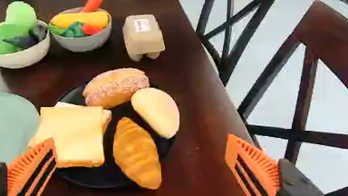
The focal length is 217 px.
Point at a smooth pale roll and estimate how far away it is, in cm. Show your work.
Location: (156, 111)
Endpoints: (139, 89), (178, 130)
Span in the image = √((178 − 139)² + (130 − 89)²) = 57 px
True span ≈ 10.4 cm
Depth = focal length × true span / span in the image = 217 × 10.4 / 57 = 39.6 cm
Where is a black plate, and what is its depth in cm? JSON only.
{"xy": [92, 177], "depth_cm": 34.8}
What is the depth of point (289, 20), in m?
2.162
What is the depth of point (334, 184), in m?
1.047
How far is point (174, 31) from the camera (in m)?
0.665
